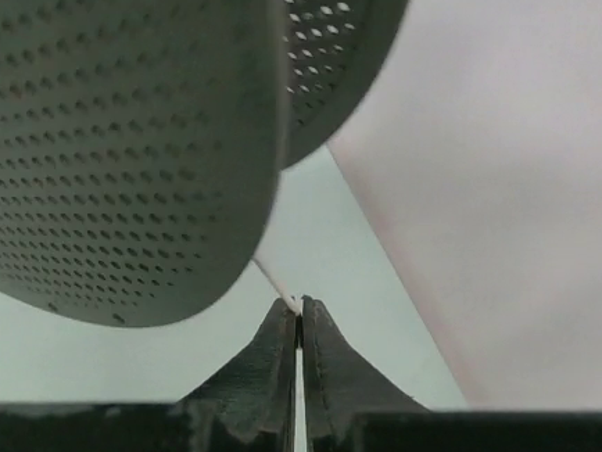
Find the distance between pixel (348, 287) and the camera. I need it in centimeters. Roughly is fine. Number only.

55

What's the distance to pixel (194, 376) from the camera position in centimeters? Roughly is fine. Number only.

43

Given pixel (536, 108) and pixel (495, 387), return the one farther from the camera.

pixel (495, 387)

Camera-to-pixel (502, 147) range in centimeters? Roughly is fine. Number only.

48

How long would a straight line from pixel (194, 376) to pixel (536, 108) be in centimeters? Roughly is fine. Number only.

35

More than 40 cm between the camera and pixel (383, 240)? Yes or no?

Yes

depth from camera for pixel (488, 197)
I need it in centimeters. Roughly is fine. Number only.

50

